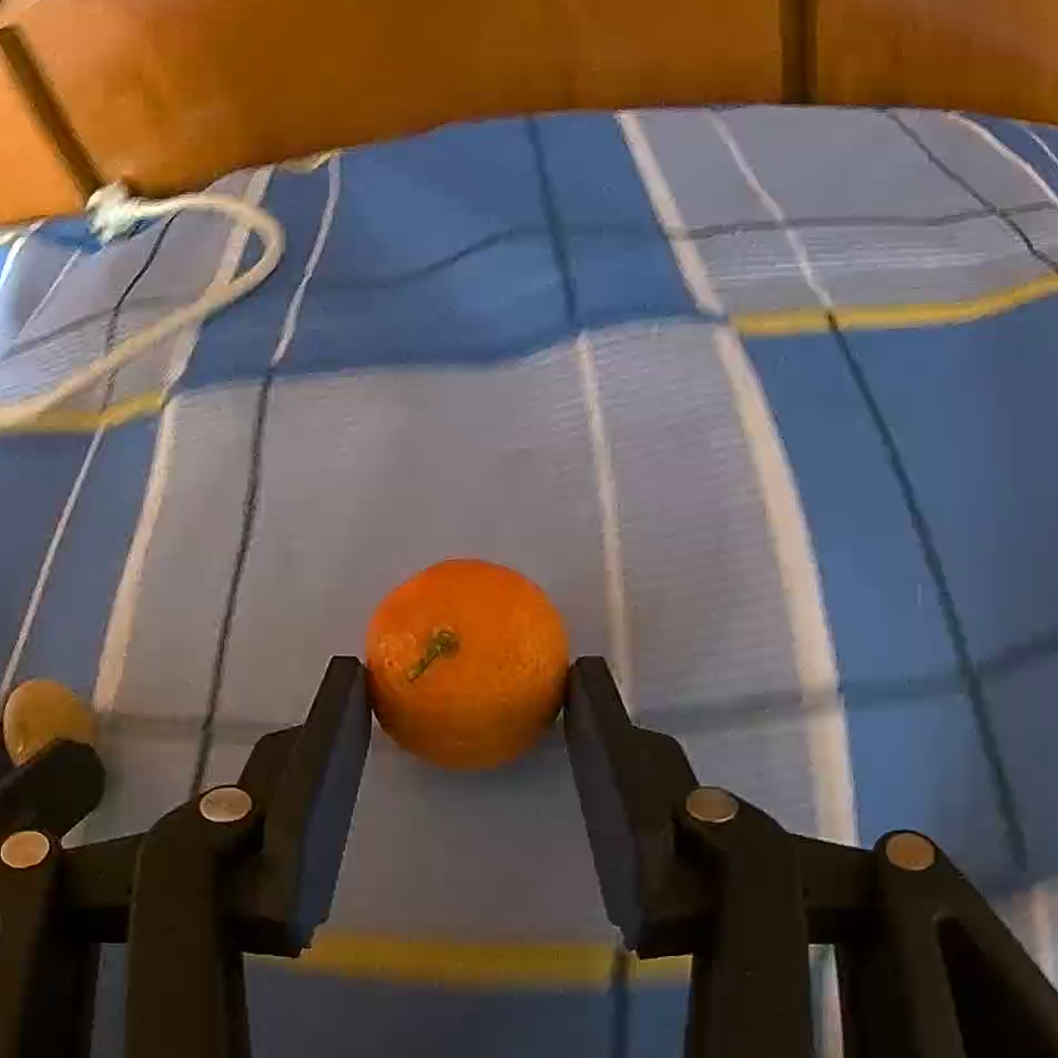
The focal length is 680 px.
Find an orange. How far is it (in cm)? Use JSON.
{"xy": [468, 662], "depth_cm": 11.0}
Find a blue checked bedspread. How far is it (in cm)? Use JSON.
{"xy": [978, 495], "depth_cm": 13.1}
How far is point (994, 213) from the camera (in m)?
0.181
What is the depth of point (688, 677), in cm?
12.8
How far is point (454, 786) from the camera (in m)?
0.127
